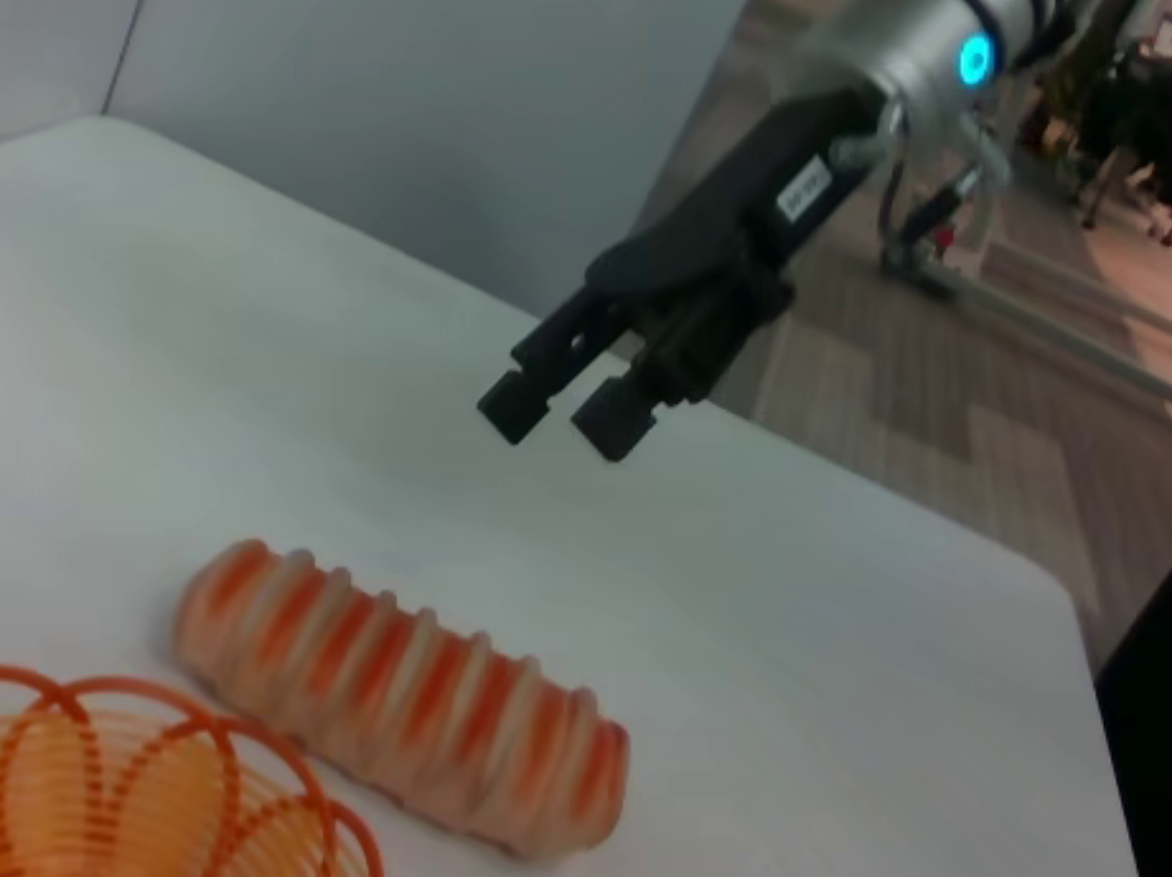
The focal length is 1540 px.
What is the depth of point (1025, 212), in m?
4.907
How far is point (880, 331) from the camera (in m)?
3.505
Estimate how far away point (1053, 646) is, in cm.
71.0
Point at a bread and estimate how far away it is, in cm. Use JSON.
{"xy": [405, 700], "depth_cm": 44.1}
